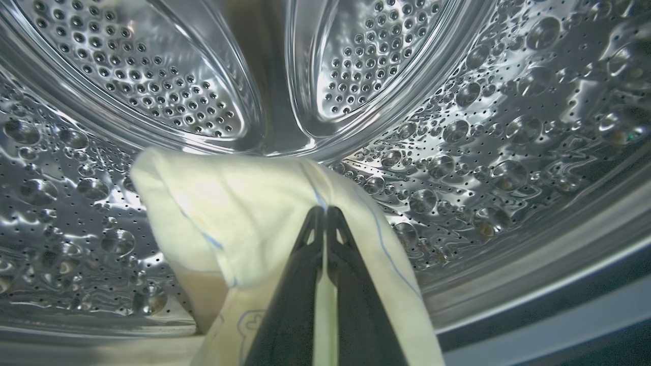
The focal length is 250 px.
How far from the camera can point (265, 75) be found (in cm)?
29.1

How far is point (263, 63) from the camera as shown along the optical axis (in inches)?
11.04

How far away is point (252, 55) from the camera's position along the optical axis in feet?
0.89

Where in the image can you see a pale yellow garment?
(229,213)

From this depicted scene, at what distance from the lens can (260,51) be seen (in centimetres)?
27.0

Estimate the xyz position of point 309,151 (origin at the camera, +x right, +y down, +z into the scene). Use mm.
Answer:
(-23, -35, 355)

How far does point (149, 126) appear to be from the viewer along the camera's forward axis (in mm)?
295

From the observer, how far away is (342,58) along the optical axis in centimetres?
29.3

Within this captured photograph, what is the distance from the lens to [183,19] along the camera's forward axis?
24.0 cm

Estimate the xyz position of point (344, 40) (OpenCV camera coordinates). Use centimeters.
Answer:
(2.1, -15.3, 28.0)

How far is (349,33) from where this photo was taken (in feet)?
0.91
